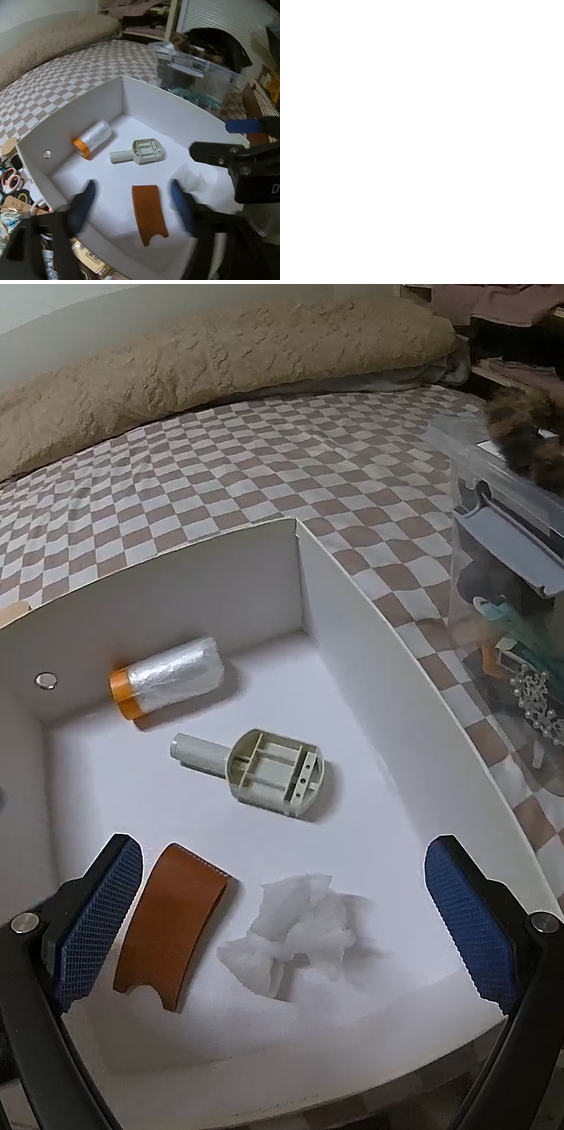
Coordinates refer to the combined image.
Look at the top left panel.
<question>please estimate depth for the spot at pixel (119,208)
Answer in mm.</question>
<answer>Close to 209 millimeters.</answer>
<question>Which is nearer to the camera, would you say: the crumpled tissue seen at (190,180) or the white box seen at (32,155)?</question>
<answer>That's the white box.</answer>
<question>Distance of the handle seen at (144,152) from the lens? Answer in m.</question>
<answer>0.26 meters.</answer>
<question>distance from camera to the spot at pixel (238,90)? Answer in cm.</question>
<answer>About 61 centimeters.</answer>
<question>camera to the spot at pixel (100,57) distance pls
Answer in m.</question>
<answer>It's about 0.62 meters away.</answer>
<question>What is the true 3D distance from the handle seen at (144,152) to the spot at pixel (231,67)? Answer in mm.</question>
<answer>Roughly 322 millimeters.</answer>
